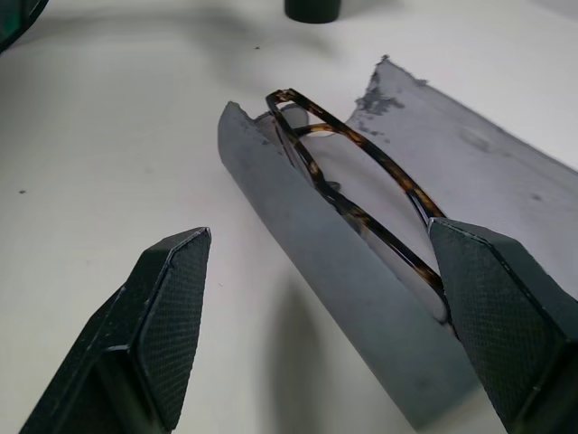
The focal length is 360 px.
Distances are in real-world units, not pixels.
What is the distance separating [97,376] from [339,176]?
0.505 ft

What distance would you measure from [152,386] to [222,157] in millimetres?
138

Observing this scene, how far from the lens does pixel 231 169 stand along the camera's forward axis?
0.18 m

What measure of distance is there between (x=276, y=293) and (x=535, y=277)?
100 mm

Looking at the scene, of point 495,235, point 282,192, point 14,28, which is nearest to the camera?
point 495,235

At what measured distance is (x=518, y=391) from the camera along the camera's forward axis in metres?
0.07

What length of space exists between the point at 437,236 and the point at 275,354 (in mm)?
72

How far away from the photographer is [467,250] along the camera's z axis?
8.2cm

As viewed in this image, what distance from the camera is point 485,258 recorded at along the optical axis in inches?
2.96

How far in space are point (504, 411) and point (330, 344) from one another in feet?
0.24

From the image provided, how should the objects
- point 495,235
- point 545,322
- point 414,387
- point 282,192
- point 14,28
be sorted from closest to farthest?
1. point 545,322
2. point 495,235
3. point 414,387
4. point 282,192
5. point 14,28

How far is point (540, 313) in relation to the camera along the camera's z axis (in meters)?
0.06

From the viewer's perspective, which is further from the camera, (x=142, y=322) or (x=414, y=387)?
(x=414, y=387)

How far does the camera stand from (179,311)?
7.4 cm

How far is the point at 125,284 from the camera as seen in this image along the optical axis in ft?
0.22

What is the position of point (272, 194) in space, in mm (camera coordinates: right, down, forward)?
(-6, -9, 155)

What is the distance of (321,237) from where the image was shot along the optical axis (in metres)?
0.14

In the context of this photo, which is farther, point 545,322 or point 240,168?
point 240,168

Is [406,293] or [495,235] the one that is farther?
[406,293]

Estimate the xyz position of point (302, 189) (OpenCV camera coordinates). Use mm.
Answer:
(7, -11, 143)

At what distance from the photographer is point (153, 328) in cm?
6.3

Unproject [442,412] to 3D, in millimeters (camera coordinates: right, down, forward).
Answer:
(44, 55, 99)
